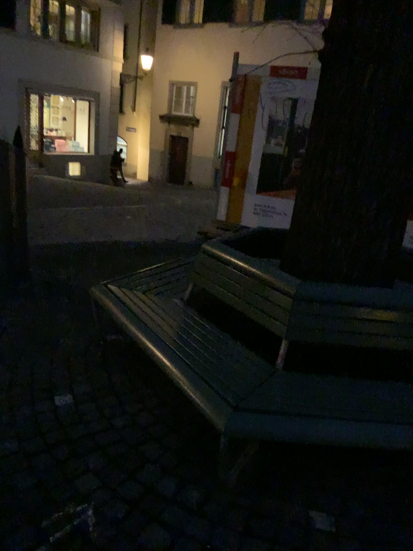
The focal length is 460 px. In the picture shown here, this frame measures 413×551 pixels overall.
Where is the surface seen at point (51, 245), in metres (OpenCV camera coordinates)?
(-1.60, -0.25, 4.75)

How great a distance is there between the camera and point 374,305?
6.61 feet

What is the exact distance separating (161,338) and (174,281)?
39.6 inches

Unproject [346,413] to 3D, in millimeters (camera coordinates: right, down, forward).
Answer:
(519, 530, 1686)

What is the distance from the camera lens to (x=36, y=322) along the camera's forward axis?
306 centimetres

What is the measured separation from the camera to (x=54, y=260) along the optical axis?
171 inches

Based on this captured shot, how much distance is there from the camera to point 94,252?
15.6ft

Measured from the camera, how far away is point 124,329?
7.43ft

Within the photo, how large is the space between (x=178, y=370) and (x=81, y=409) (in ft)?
2.00

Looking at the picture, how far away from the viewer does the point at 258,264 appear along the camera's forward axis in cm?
240

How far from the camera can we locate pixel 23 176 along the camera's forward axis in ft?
11.6

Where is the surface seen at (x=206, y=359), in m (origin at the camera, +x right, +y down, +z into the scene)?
(0.00, 0.39, 1.98)

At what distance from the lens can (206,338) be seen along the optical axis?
2211 mm

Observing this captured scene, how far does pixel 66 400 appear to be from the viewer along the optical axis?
2.21 m
